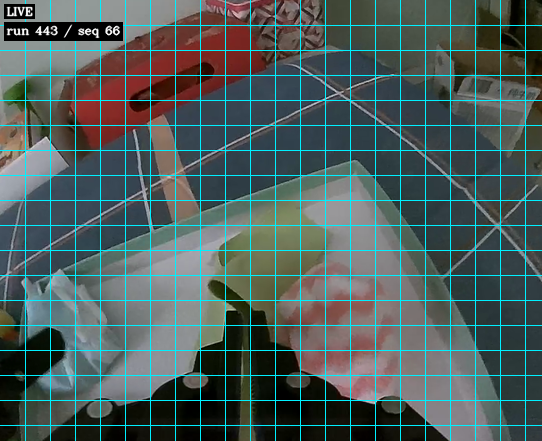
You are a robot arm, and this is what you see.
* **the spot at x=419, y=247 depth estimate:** 6.8 inches
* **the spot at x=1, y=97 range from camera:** 19.1 inches
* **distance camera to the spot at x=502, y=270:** 6.9 inches
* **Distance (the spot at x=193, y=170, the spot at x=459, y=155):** 10.2 inches
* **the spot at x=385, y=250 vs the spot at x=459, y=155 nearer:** The spot at x=385, y=250
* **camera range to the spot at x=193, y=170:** 11.7 inches
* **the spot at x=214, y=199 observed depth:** 10.5 inches
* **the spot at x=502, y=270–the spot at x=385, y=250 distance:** 3.7 inches
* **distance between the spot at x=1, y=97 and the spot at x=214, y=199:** 27.3 inches
